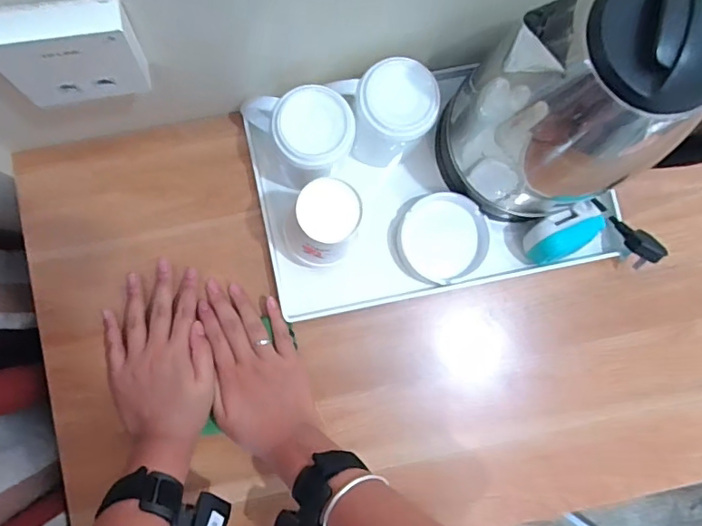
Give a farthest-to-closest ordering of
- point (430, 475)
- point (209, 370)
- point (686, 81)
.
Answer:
point (430, 475), point (209, 370), point (686, 81)

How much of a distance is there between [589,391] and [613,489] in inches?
3.81

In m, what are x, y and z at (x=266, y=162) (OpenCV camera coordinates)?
(-0.085, -0.099, 0.510)

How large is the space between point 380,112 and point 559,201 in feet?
0.60

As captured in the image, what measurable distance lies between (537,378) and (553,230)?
150mm

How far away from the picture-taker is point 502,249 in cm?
52.8

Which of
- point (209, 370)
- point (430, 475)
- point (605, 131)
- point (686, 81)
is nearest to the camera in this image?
point (686, 81)

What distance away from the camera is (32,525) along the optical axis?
404 millimetres

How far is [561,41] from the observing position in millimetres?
349

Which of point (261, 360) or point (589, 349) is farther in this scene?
point (589, 349)

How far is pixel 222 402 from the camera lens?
0.45 meters

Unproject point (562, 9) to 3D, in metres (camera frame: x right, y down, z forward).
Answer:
(0.135, -0.163, 0.349)

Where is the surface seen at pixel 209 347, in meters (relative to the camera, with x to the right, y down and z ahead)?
(-0.129, 0.077, 0.456)

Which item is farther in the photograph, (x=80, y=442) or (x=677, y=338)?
(x=677, y=338)

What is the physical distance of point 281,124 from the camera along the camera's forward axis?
0.43 metres

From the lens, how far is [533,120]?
1.349ft

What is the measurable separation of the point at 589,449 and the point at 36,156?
0.60 m

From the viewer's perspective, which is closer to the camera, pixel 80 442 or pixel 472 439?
pixel 80 442

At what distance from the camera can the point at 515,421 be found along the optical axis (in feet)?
1.71

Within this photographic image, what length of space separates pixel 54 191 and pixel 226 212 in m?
0.16

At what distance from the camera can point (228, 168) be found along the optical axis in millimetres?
514

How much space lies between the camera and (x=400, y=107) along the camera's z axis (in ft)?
1.47

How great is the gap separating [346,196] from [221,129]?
18.8 centimetres
